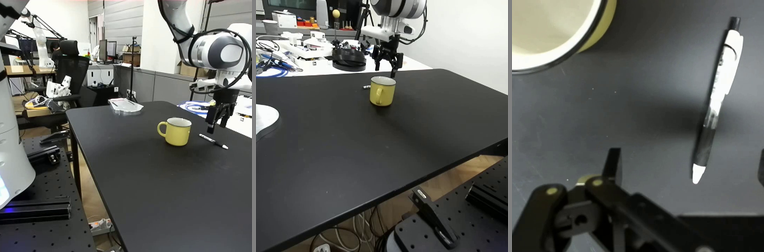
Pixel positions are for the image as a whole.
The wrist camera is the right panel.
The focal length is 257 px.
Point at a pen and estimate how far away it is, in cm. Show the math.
Location: (717, 99)
Endpoints: (692, 181), (740, 23)
Apparent size = √((740 − 692)² + (181 − 23)²) = 165 px
Real size ≈ 14.1 cm
Distance = focal length × real size / apparent size = 257 × 14.1 / 165 = 22.0 cm
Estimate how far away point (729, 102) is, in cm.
22.1
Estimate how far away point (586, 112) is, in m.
0.220
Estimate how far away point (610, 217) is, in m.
0.098
